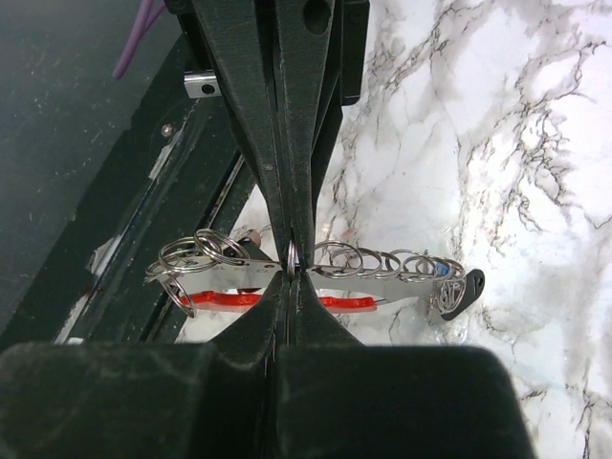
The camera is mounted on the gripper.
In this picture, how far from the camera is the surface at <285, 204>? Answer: approx. 128 mm
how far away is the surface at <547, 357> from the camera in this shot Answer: approx. 238 mm
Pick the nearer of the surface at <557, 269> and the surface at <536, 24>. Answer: the surface at <557, 269>
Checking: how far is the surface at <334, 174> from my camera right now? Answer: approx. 309 mm
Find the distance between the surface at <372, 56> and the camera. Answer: approx. 338 mm
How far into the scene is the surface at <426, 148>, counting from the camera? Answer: approx. 300 mm
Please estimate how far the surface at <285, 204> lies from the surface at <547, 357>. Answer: approx. 215 mm
